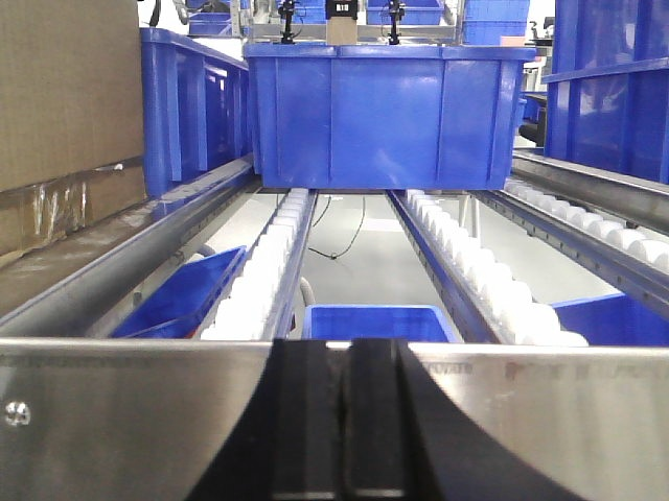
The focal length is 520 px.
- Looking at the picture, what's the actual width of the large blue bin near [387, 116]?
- about 178 mm
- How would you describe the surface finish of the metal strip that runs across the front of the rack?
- It is a smooth, slightly shiny metallic finish with small scuffs and marks.
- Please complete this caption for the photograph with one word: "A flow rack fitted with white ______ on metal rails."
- Rollers
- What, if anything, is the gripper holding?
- The gripper does not appear to be holding anything.
